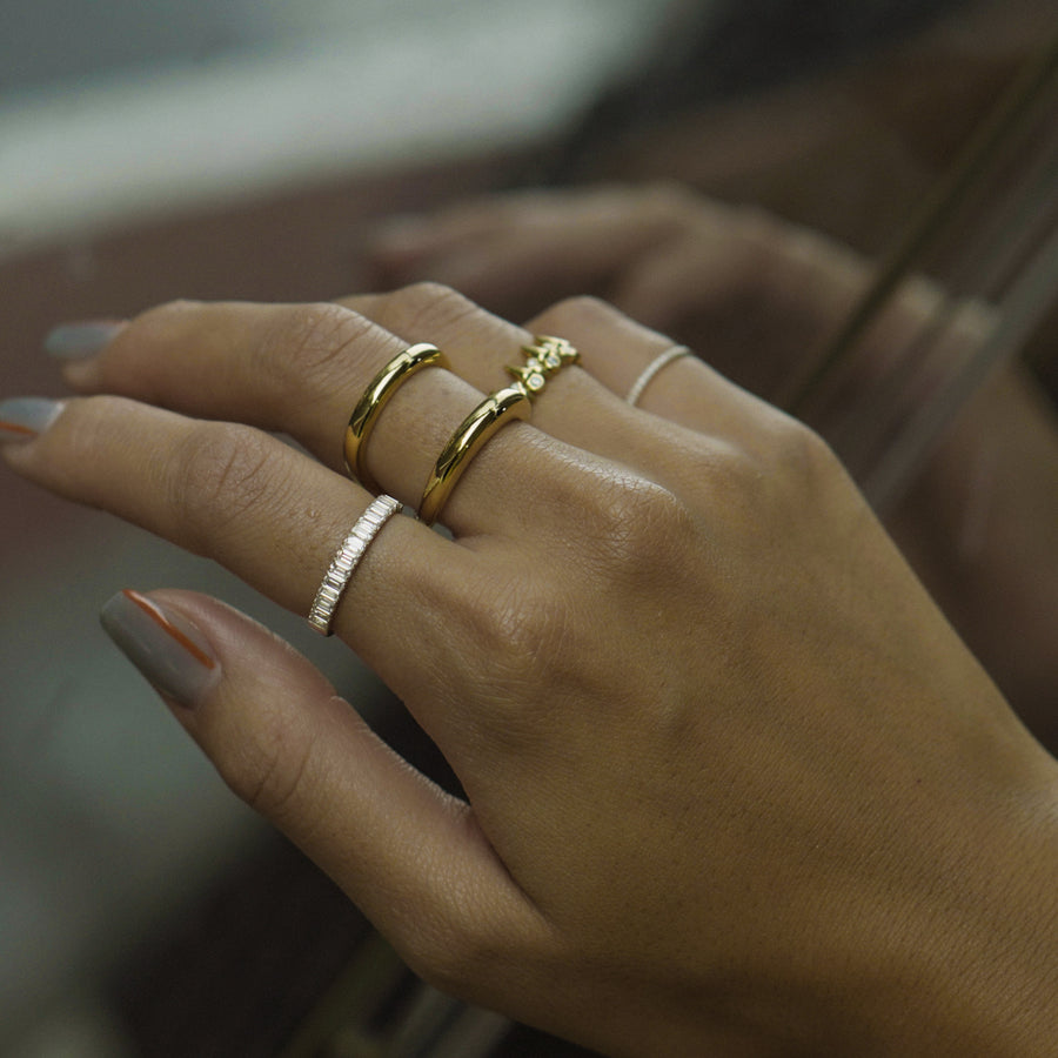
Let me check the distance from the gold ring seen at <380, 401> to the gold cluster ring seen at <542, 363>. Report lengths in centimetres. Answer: approximately 2.4 cm
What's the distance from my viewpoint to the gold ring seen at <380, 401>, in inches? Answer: approximately 7.7 in
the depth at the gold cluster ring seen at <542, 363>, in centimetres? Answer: approximately 20.8 cm
